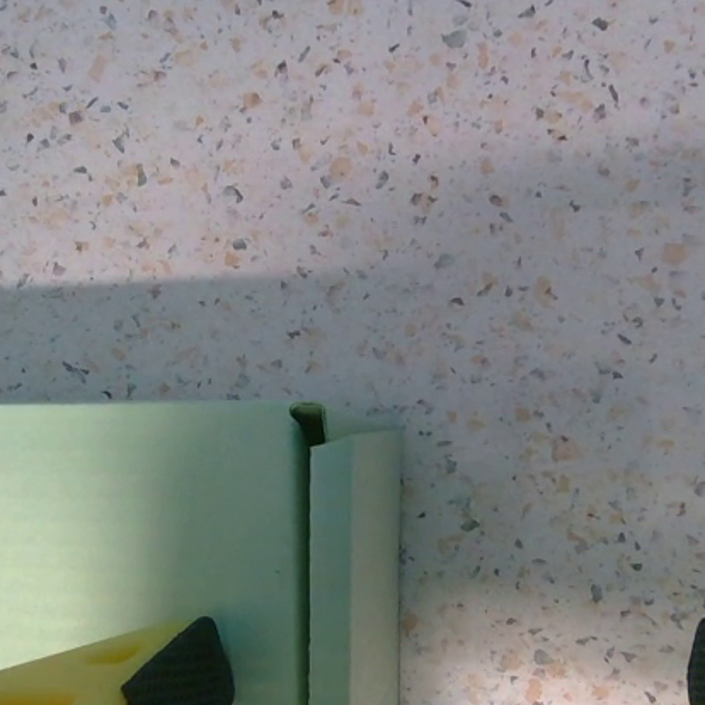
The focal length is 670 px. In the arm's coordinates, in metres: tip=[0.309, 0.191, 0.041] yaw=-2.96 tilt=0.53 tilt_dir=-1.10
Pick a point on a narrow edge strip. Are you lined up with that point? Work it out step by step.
Narrow edge strip: pixel (355, 622)
Where the gripper would land: (483, 597)
Error right in the image ≈ -0.019 m
Error up in the image ≈ -0.001 m
Image right, in the arm's axes = (cos(yaw), sin(yaw)) = (cos(-2.96), sin(-2.96)) = (-0.984, -0.181)
Image up, in the arm's axes = (-sin(yaw), cos(yaw)) = (0.181, -0.984)
Move = error right · image right + error up · image up = -0.019 · (-0.984, -0.181) + (-0.001) · (0.181, -0.984) = (0.019, 0.004) m
Target = tip + move = (0.309, 0.191) + (0.019, 0.004) = (0.328, 0.195) m
Length of the move = √(0.019² + 0.004²) = 0.019 m
Lined up (within 0.02 m)? 0.019 < 0.02, so yes
